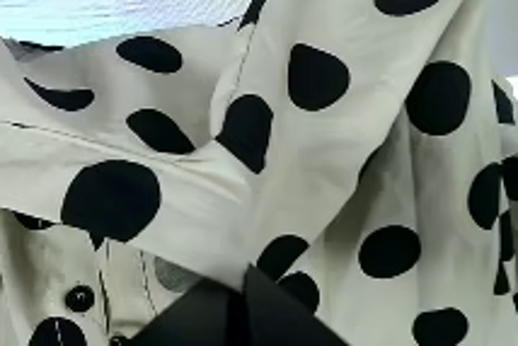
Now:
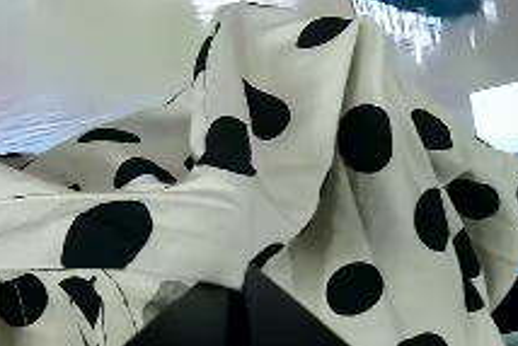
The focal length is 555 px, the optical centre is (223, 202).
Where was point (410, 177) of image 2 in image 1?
[475, 148]
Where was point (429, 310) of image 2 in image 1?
[461, 286]
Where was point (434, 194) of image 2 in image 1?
[495, 170]
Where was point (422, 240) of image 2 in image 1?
[471, 215]
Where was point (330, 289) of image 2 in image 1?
[364, 248]
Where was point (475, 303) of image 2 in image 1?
[502, 287]
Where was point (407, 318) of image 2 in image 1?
[437, 290]
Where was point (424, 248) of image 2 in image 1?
[472, 223]
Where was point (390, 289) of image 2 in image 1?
[427, 258]
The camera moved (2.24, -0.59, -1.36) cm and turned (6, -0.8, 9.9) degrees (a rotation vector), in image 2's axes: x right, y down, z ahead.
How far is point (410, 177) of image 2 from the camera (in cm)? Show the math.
Same point in image 1: (475, 148)
Lens distortion: small
Without the rotation = (475, 148) rotated by (-6, 0.8, -9.9) degrees = (474, 163)
Parallax in x = 474 - 410 = 64 px
Pixels from centre = 474 - 223 = 251 px
Depth = (focal length · move right - pixels from centre · move ahead) / parallax = (555 · 2.24 - 251 · (-1.36)) / 64 = (1243.2 - (-341.36)) / 64 = 1584.56 / 64 = 24.8 cm
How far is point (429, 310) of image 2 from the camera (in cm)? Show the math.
Same point in image 1: (461, 286)
Lens distortion: small
Without the rotation = (461, 286) rotated by (-6, 0.8, -9.9) degrees = (491, 303)
Parallax in x = 491 - 429 = 62 px
Pixels from centre = 491 - 223 = 268 px
Depth = (focal length · move right - pixels from centre · move ahead) / parallax = (555 · 2.24 - 268 · (-1.36)) / 62 = (1243.2 - (-364.48)) / 62 = 1607.68 / 62 = 25.9 cm
